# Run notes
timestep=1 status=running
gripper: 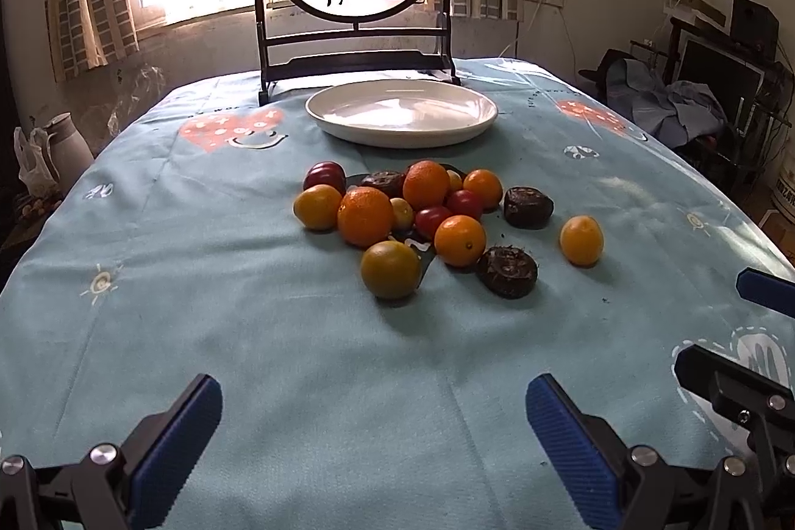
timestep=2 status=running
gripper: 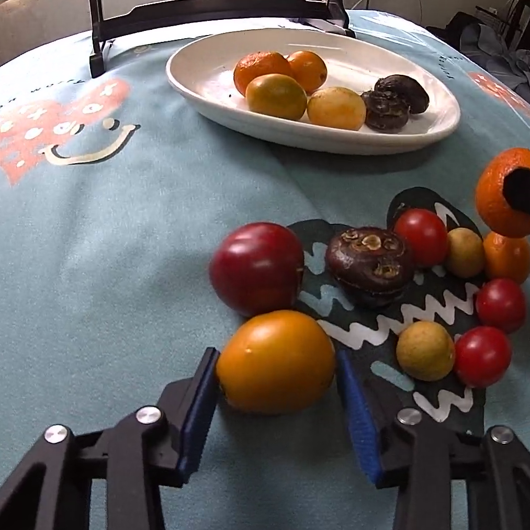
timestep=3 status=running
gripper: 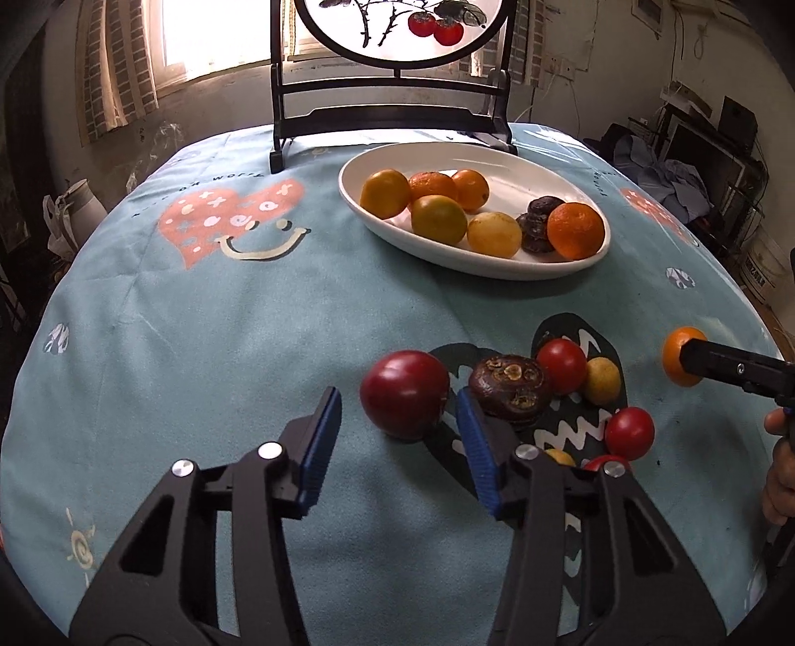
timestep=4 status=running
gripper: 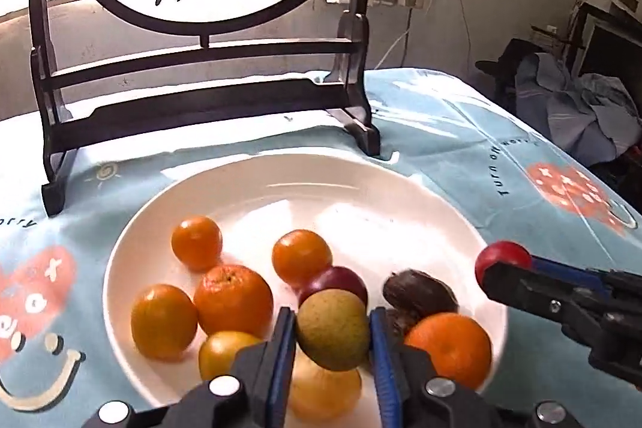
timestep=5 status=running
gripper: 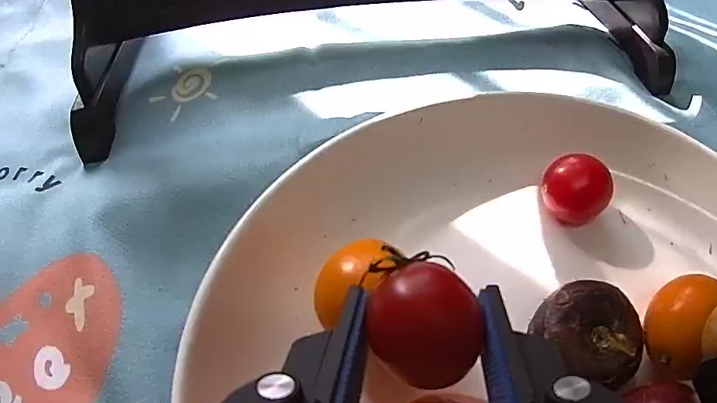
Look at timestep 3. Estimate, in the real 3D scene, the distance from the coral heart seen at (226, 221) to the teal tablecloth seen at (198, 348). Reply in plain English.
It comes to 0.141 meters.
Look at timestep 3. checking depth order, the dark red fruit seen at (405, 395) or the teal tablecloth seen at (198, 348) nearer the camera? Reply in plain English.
The nearer one is the dark red fruit.
